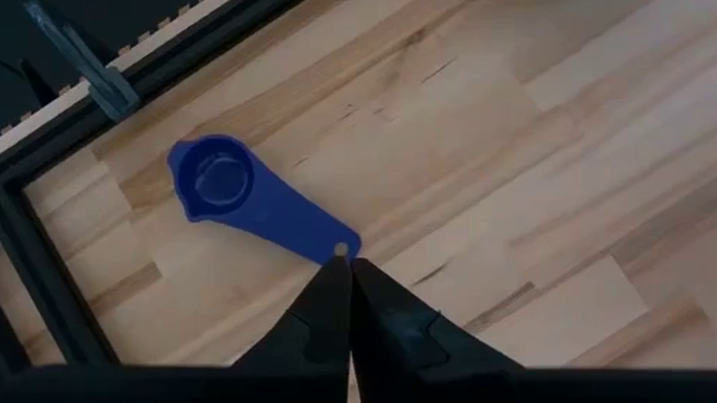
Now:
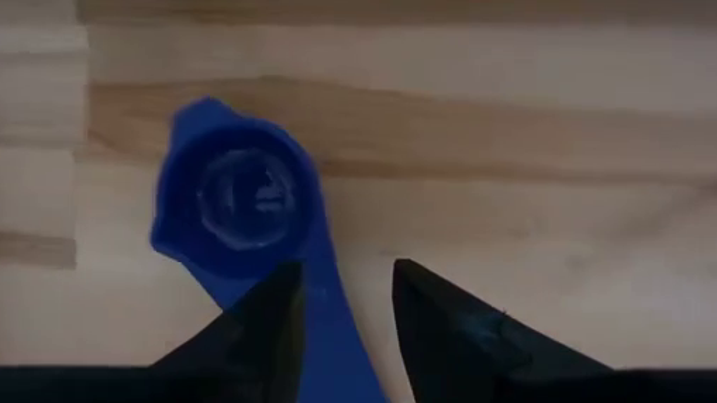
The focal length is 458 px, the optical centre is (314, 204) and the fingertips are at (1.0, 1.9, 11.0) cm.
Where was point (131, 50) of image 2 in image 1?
[130, 156]
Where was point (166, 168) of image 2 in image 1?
[176, 183]
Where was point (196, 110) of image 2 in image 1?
[175, 149]
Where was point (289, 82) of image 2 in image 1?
[208, 121]
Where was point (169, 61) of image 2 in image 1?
[150, 149]
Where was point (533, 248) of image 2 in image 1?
[358, 117]
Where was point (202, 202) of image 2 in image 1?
[202, 193]
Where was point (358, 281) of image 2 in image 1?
[297, 176]
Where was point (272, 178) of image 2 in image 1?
[226, 162]
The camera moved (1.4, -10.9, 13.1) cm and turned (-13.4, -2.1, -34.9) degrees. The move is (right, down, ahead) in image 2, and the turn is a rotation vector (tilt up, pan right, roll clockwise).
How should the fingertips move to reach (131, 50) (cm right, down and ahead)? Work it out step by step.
In image 1: (130, 156)
Lens distortion: small
Corrected for the turn = (130, 156) rotated by (13.4, 2.1, 34.9) degrees = (232, -50)
Shift in x = 232 − 131 = 101 px
Pixels from centre = 232 − 314 = -82 px
Depth = (focal length × move right − pixels from centre × move ahead) ÷ shift = (458 × 1.4 − (-82) × 13.1) ÷ 101 = (641.2 − (-1074.2)) ÷ 101 = 1715.4 ÷ 101 = 17.0 cm
Right of the camera = (x − centre x) × depth ÷ focal length = (131 − 314) × 17.0 ÷ 458 = -6.8 cm
Down from the camera = (y − centre y) × depth ÷ focal length = (50 − 204) × 17.0 ÷ 458 = -5.7 cm
Offset = (right, down, depth) − fingertips = (-6.8, -5.7, 17.0) − (1.0, 1.9, 11.0) = (-7.8, -7.6, 6.0) cm
If I closed now, would that point be between the fingertips? no
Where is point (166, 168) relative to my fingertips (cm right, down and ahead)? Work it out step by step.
In image 1: (176, 183)
Lens distortion: small
Corrected for the turn = (176, 183) rotated by (13.4, 2.1, 34.9) degrees = (257, 4)
Shift in y = 4 − 168 = -164 px
Pixels from centre = 4 − 204 = -200 px
Depth = (focal length × move down − pixels from centre × move ahead) ÷ shift = (458 × (-10.9) − (-200) × 13.1) ÷ (-164) = (-4992.2 − (-2620)) ÷ (-164) = -2372.2 ÷ (-164) = 14.5 cm
Right of the camera = (x − centre x) × depth ÷ focal length = (166 − 314) × 14.5 ÷ 458 = -4.7 cm
Down from the camera = (y − centre y) × depth ÷ focal length = (168 − 204) × 14.5 ÷ 458 = -1.1 cm
Offset = (right, down, depth) − fingertips = (-4.7, -1.1, 14.5) − (1.0, 1.9, 11.0) = (-5.7, -3.0, 3.5) cm
If I closed now, would that point be between the fingertips? no
